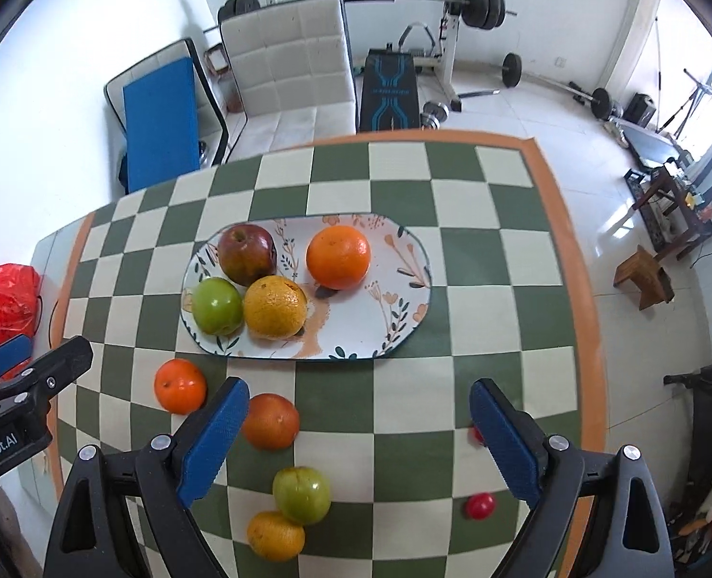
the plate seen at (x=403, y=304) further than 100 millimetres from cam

Yes.

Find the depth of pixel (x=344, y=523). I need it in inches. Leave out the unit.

9.1

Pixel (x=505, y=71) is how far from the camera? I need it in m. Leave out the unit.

1.512

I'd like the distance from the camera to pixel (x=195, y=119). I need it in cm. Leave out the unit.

73.6

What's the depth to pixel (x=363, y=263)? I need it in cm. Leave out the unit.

28.1

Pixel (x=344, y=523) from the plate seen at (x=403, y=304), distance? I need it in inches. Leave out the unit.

9.5

